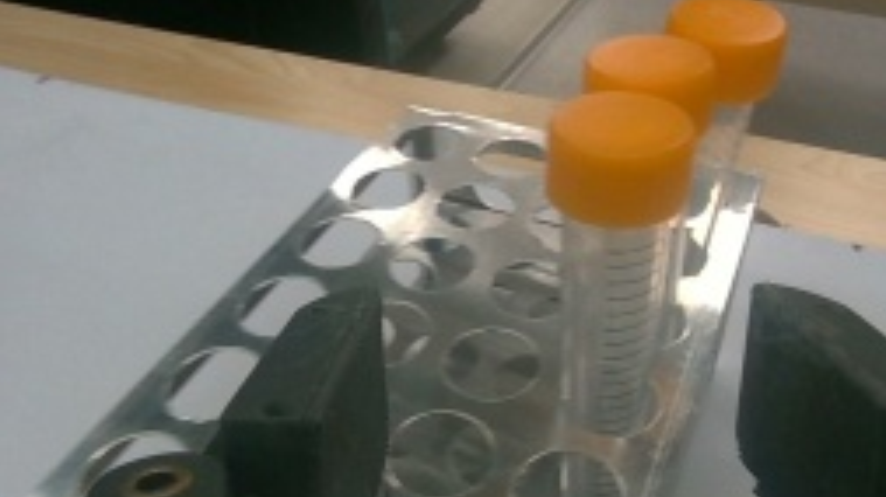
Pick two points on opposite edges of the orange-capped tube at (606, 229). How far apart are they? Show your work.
Actual span ≈ 5.8 cm
Edges: (574, 424), (629, 92)
Apparent span = √((629 − 574)² + (424 − 92)²) = 337 px
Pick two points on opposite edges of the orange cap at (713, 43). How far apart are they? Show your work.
Actual span ≈ 1.9 cm
Edges: (669, 32), (777, 60)
Apparent span = √((777 − 669)² + (60 − 32)²) = 112 px
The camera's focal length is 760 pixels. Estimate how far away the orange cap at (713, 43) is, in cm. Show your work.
Distance from the camera = focal length × actual span / apparent span = 760 × 1.9 / 112 = 12.9 cm
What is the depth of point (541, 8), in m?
2.122
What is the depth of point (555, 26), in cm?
204.8
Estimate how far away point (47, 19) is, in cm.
48.9
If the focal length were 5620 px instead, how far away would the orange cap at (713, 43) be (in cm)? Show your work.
Distance from the camera = focal length × actual span / apparent span = 5620 × 1.9 / 112 = 95.3 cm
